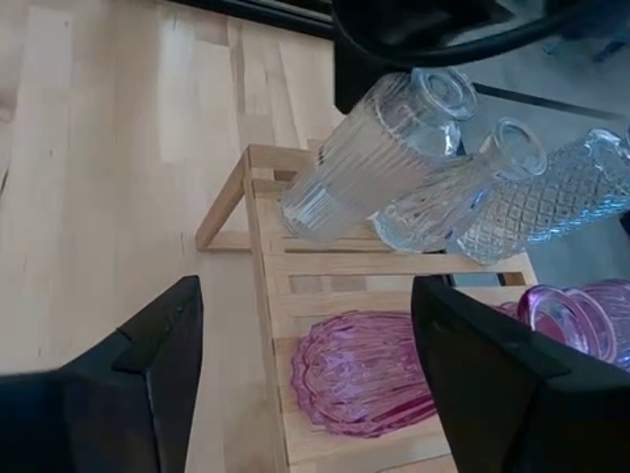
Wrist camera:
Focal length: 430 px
How far forward is the ribbed pink vase seen at (361, 388), measured from the fingertips along where the gripper points? Round it. Reply in plain English.
Answer: About 9 cm.
By how much, and which way, is the ribbed pink vase seen at (361, 388) off to the side of the gripper? Round it. Reply in plain English.
Answer: Roughly 4 cm right.
Vertically, in the gripper's view, how far is the ribbed pink vase seen at (361, 388) from the jaws' center line? Round it. Reply in plain English.
Answer: It's 10 cm down.
